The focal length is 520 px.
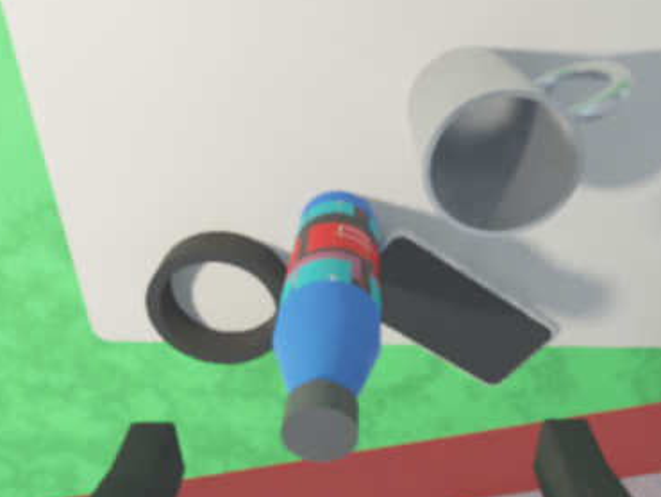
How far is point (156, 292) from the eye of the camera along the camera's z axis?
346 mm

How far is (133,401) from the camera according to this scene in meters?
0.438

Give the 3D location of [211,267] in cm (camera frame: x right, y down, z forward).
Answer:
(-8.0, 1.1, 36.3)

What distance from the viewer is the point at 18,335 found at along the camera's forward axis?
406 millimetres

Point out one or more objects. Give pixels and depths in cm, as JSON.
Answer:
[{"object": "phone", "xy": [454, 310], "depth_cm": 36.1}, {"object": "bottle", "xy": [329, 326], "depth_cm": 22.6}, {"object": "mug", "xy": [502, 138], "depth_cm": 29.6}]

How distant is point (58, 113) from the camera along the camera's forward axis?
1.013 ft

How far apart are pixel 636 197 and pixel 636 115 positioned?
5.6cm

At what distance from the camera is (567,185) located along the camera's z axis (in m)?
0.223

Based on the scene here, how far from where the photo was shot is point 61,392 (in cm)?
43.6

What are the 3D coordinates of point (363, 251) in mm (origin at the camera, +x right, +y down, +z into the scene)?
(18, 0, 277)

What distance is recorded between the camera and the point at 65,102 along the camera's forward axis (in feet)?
1.000

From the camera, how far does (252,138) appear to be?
1.017 ft
